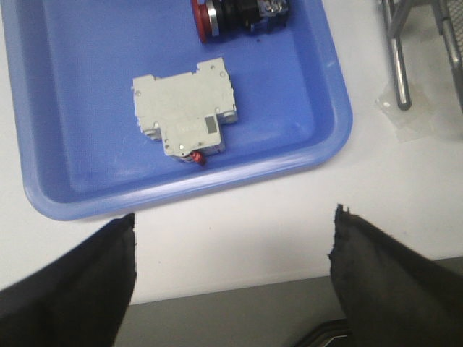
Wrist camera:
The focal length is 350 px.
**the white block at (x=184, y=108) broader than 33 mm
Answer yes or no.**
Yes.

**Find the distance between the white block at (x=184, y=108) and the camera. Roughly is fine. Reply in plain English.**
The camera is 272 mm from the white block at (x=184, y=108).

